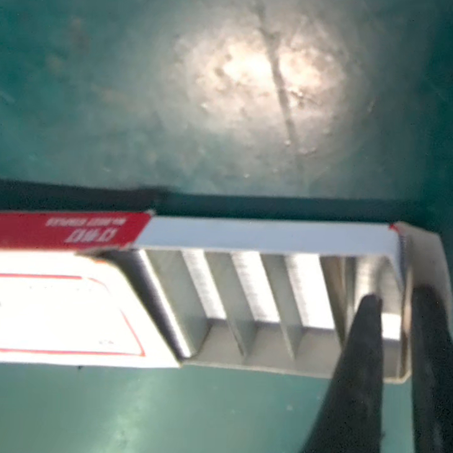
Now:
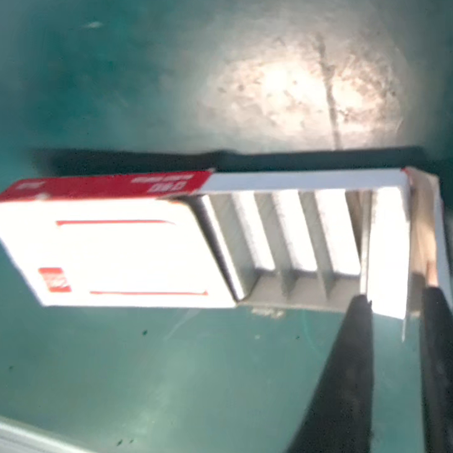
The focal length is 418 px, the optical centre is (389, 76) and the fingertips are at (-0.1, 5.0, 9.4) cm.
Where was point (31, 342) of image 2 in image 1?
out of view
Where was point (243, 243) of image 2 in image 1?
[191, 292]
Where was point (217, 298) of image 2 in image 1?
[157, 358]
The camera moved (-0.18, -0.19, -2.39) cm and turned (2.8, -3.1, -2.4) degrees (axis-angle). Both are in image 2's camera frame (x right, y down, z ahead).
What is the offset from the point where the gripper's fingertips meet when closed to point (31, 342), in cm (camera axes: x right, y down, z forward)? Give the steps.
In image 1: out of view, so can't triangulate
Depth by eye ≈ 17.7 cm
Right of the camera ≈ -15.2 cm
Down from the camera ≈ 10.6 cm
Offset = (right, down, depth) − fingertips = (-15.2, 10.6, 17.7) − (-0.1, 5.0, 9.4) = (-15.1, 5.6, 8.3) cm
Between the fingers? no
